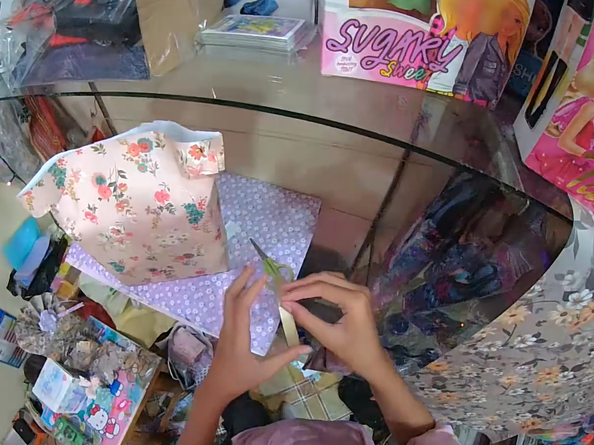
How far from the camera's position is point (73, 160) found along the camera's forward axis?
289mm

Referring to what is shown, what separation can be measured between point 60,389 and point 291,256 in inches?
33.11

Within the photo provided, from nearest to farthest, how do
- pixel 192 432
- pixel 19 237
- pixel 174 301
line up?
pixel 192 432
pixel 174 301
pixel 19 237

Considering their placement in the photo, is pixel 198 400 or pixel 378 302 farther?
pixel 378 302

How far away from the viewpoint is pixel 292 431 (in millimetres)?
422

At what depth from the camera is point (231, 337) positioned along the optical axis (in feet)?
0.988

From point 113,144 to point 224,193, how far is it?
337 mm

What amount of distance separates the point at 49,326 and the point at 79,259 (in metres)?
0.353

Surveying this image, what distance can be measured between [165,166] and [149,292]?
0.303 metres

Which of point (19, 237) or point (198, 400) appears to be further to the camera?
point (19, 237)

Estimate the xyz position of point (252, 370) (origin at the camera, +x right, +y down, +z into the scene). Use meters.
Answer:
(-0.045, 0.161, 0.298)

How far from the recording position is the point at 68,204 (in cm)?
31.1

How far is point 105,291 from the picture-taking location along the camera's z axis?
0.928 m

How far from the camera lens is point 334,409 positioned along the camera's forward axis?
123.8 cm

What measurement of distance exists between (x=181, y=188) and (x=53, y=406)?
921mm

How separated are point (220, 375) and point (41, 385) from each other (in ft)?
2.812

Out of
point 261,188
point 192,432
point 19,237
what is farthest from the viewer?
point 19,237

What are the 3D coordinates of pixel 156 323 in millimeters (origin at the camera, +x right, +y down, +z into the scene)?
(-536, 391, 1032)

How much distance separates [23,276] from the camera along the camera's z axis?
0.866 metres

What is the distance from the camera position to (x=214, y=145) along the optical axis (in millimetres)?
291

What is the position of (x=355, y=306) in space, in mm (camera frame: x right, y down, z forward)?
(58, 79, 280)

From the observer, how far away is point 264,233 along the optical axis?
1.923ft
